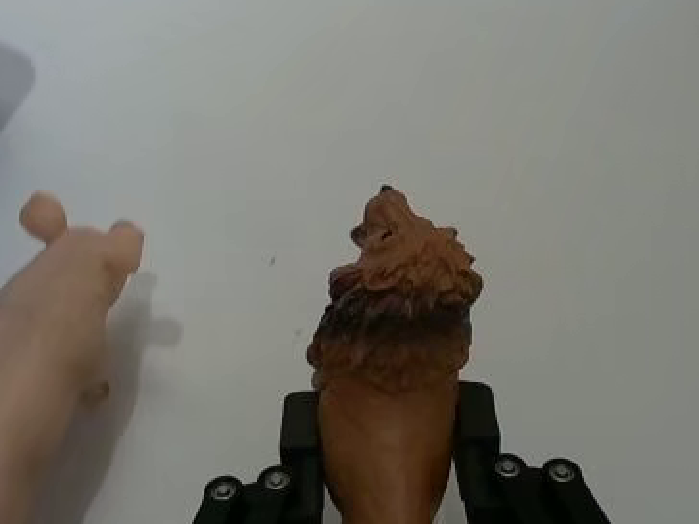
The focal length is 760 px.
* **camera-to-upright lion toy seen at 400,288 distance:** 0.158 metres
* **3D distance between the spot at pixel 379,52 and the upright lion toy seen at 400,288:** 0.166 metres
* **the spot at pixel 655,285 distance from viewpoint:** 0.260 metres
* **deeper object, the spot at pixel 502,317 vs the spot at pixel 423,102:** the spot at pixel 423,102
